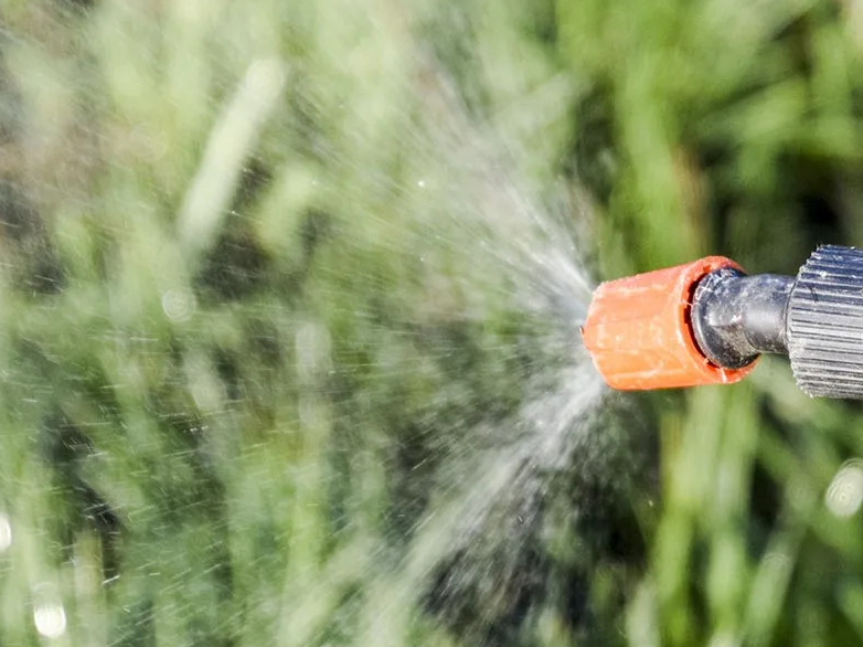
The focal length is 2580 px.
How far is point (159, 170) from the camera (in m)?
0.473
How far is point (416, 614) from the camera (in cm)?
43.7
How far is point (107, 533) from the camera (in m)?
0.417
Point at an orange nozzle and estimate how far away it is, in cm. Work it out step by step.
Location: (652, 329)
Edges: (590, 352), (739, 269)
Size in the image = √((739 − 590)² + (352 − 269)²) = 171 px
Real size ≈ 2.4 cm
Depth = focal length × real size / size in the image = 2580 × 2.4 / 171 = 36.2 cm
